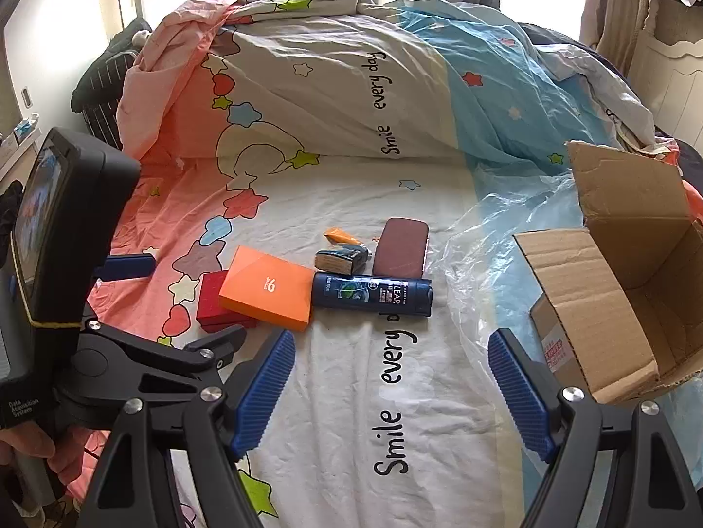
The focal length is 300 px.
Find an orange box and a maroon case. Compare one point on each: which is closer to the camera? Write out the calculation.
Orange box: pixel (266, 294), depth ≈ 29.6 cm
Maroon case: pixel (402, 249), depth ≈ 38.7 cm
Depths: 29.6 < 38.7
Closer: orange box
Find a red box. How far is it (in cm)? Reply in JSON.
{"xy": [210, 299], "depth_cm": 30.1}
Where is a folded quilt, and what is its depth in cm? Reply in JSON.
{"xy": [341, 82], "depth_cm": 44.1}
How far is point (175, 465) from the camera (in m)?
0.198
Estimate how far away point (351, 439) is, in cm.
24.7
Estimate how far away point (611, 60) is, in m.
0.914
